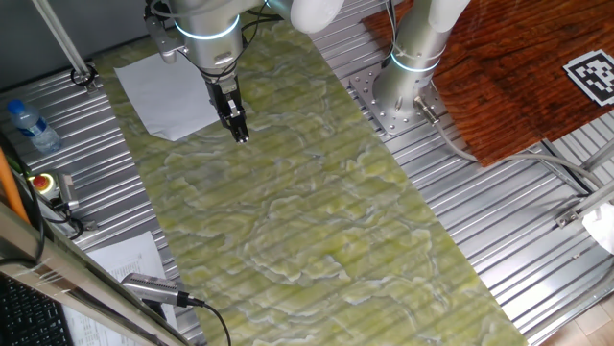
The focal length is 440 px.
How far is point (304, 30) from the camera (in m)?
0.641
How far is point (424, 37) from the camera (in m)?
0.985
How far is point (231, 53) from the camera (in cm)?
72.5
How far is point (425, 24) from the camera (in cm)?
95.4
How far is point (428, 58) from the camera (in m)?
1.040
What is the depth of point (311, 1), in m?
0.600
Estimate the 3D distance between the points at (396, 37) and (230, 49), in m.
0.492
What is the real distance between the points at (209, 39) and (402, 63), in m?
0.557
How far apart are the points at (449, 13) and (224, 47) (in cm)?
49.4
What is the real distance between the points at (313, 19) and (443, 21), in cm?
43.2
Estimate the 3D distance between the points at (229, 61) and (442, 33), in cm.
50.6
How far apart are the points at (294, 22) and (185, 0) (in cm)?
15.2
